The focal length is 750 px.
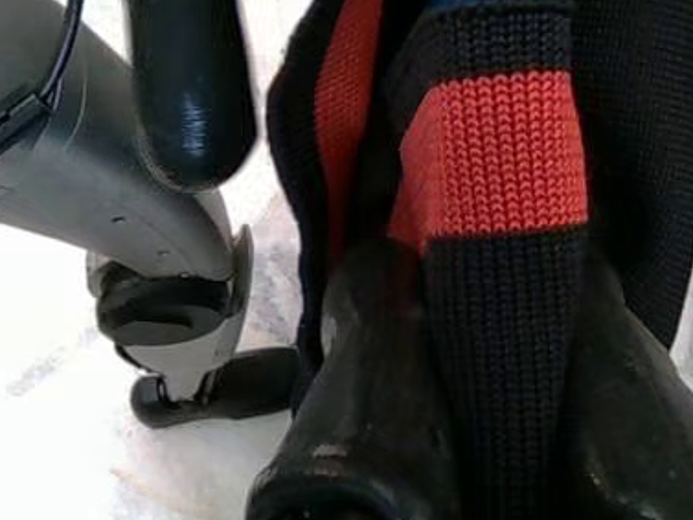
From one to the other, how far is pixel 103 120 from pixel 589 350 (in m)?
0.269

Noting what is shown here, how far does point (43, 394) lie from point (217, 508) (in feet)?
0.730

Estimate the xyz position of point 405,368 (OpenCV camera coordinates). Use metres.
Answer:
(0.005, 0.009, 0.062)

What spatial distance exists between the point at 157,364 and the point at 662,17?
18.10 inches

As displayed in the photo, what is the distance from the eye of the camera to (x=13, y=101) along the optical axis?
257 millimetres

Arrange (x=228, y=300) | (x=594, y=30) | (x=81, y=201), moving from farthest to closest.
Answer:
(x=228, y=300) → (x=81, y=201) → (x=594, y=30)

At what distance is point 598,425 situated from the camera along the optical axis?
0.056 m

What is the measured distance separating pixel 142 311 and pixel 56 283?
473 mm

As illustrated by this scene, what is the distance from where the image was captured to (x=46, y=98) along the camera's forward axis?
0.264 metres

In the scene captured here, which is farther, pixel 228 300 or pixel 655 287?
pixel 228 300

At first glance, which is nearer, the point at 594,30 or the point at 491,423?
the point at 491,423

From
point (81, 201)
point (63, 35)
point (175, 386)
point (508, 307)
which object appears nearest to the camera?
point (508, 307)

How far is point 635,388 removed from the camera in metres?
0.058

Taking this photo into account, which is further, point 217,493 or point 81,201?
point 217,493

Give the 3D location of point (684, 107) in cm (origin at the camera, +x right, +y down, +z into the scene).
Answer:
(4.5, -2.1, 9.7)

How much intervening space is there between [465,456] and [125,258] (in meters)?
0.335

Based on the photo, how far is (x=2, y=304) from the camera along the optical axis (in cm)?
83.6

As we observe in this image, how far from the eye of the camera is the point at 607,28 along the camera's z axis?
92mm

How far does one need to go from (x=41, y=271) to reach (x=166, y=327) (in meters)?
0.475

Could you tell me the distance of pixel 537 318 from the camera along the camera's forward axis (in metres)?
0.059

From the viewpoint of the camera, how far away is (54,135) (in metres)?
0.281

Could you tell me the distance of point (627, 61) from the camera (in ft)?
0.307

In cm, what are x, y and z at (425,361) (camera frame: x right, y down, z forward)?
(0.7, 0.9, 6.3)
